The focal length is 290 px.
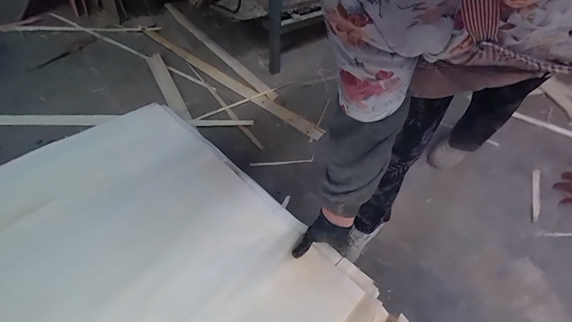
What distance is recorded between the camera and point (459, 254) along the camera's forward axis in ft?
2.940

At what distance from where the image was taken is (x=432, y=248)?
90.9 cm

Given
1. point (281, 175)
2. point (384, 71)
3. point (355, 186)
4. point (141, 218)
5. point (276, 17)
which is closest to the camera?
point (384, 71)

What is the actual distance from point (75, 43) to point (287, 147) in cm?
125.0

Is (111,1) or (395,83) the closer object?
(395,83)

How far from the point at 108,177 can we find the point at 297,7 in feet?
3.527

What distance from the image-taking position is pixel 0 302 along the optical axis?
21.22 inches

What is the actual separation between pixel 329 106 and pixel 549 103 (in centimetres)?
103.7

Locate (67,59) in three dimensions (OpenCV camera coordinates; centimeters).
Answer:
(-111.0, -51.6, 144.8)

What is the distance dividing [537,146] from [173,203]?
4.650ft

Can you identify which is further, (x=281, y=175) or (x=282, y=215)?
(x=281, y=175)

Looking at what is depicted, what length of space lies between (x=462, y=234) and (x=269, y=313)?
73.0 centimetres

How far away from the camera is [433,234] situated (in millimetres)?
934

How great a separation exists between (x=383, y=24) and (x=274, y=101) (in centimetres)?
107.7

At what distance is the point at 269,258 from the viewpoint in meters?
0.621

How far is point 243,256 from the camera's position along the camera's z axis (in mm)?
624

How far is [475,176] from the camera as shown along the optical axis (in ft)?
3.563

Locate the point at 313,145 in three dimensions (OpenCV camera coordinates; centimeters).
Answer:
(11.3, -6.3, 115.2)

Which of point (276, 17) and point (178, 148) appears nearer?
point (178, 148)

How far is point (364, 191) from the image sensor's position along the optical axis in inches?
18.95

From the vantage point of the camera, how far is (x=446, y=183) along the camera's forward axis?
3.447 feet

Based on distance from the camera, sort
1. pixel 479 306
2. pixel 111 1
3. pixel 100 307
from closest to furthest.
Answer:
pixel 100 307 → pixel 479 306 → pixel 111 1

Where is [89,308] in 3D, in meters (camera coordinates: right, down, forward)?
(-0.381, 0.286, 0.554)
